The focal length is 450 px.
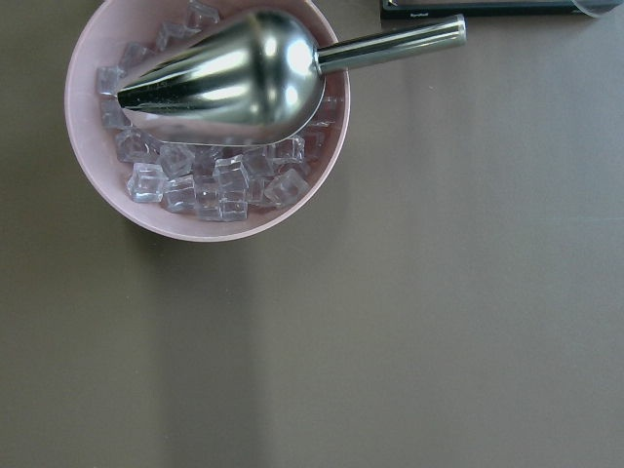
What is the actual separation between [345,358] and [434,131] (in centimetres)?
22.1

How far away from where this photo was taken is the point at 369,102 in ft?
1.341

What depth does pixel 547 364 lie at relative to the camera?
16.01 inches

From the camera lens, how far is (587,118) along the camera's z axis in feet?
1.339

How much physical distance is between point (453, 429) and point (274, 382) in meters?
0.167

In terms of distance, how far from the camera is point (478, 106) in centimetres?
40.8

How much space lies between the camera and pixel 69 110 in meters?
0.317

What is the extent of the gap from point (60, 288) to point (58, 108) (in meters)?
0.163

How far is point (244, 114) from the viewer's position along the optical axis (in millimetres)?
311

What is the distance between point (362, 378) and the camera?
16.04 inches

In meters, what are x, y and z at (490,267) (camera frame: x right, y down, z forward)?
(0.161, 0.032, 0.408)

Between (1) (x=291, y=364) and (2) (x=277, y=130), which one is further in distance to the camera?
(1) (x=291, y=364)

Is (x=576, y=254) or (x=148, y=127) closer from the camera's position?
(x=148, y=127)

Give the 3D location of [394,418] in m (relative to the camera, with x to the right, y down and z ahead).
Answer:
(0.073, 0.168, 0.407)

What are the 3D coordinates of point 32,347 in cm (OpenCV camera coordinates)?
(-25.5, 10.4, 40.8)

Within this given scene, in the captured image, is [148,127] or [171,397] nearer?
[148,127]

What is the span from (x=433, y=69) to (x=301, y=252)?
0.204 metres

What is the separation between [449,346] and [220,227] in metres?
0.230

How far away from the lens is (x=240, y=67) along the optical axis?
0.298m

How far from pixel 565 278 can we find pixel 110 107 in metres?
0.412

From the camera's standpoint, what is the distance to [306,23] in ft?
1.043
